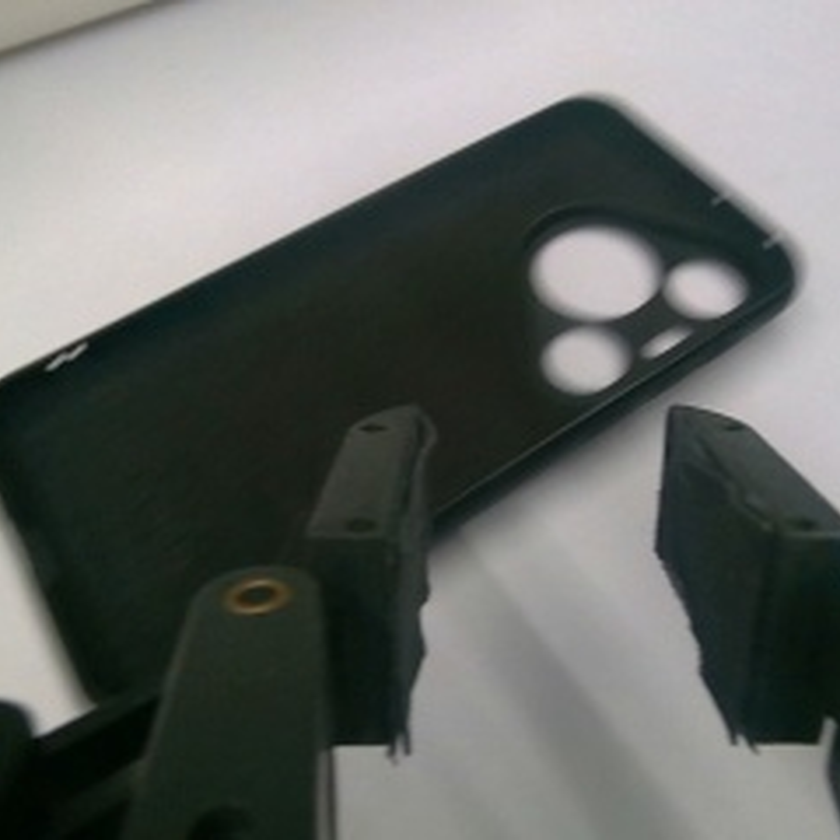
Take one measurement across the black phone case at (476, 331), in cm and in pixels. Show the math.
True span ~ 18.1 cm
Opposite edges: (31, 554), (732, 204)
Span in the image = sqrt((732 - 31)**2 + (554 - 204)**2) = 784 px
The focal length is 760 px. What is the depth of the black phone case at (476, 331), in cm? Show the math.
Distance from the camera = focal length * true span / span in the image = 760 * 18.1 / 784 = 17.5 cm
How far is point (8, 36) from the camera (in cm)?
20.6
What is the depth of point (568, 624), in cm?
14.4
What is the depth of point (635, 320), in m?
0.18
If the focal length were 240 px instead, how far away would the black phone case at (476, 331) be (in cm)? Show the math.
Distance from the camera = focal length * true span / span in the image = 240 * 18.1 / 784 = 5.5 cm
